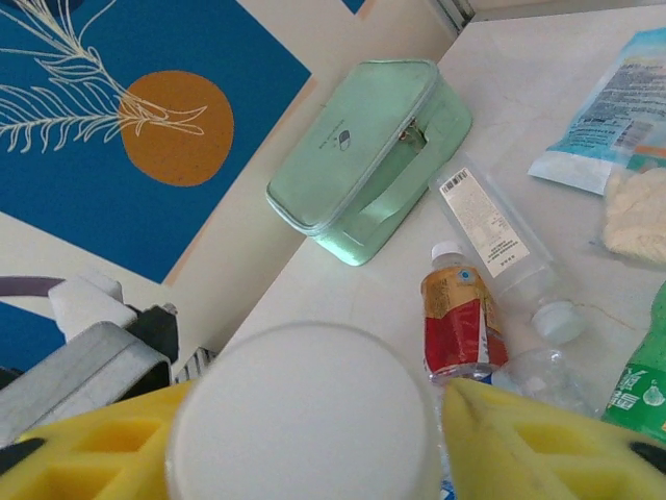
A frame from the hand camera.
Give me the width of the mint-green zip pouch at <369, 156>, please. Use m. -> 0.241 meters
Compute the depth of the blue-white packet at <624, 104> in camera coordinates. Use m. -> 0.353 meters
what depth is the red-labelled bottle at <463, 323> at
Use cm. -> 31.8 centimeters
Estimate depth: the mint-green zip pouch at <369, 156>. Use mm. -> 467 millimeters
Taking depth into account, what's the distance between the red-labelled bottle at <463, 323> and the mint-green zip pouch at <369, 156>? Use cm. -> 22.9 centimeters
